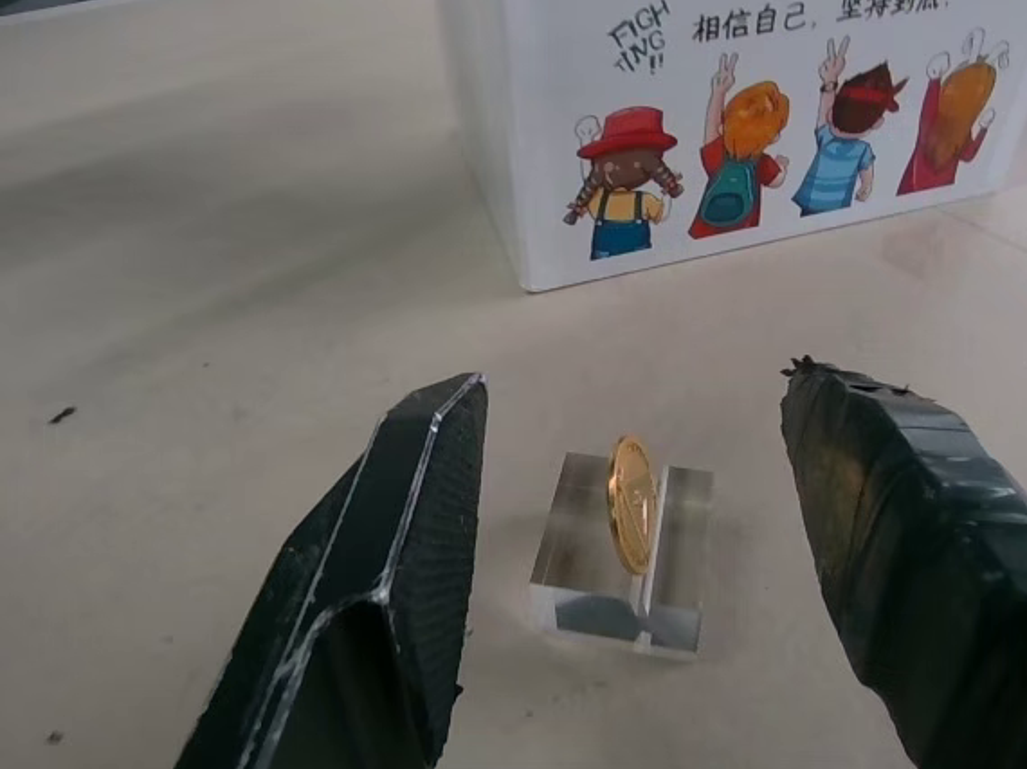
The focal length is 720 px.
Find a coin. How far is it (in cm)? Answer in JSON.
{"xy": [631, 476], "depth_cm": 12.8}
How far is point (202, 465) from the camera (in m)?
0.17
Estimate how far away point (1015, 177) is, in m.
0.25
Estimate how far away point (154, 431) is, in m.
0.18
